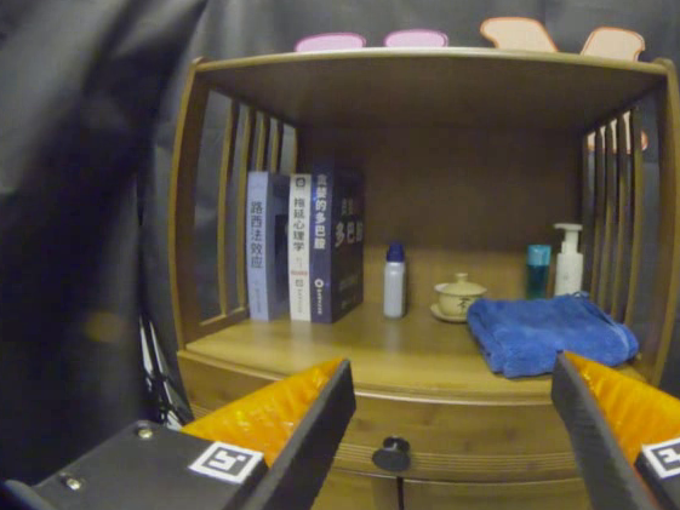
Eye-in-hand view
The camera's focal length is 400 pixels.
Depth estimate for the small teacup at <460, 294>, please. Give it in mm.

about 572 millimeters

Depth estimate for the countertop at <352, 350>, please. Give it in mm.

about 492 millimeters

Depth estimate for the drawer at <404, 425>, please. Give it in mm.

about 375 millimeters

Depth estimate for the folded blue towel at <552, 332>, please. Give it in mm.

about 387 millimeters

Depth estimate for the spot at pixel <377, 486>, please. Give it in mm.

about 399 millimeters

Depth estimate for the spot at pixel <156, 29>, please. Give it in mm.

about 648 millimeters

